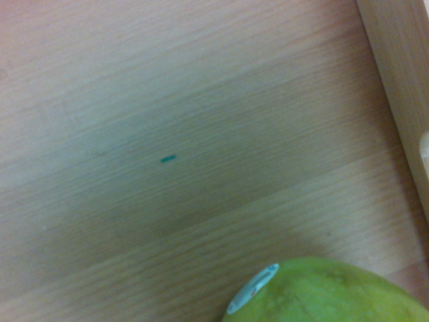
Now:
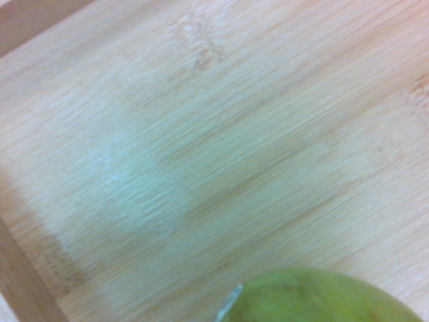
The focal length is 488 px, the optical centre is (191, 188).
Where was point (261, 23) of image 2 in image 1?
out of view
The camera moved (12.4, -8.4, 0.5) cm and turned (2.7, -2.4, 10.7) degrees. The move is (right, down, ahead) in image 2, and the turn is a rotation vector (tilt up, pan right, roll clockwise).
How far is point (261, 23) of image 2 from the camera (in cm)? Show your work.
Same point in image 1: out of view, so can't triangulate
Depth by eye ≈ 15.7 cm
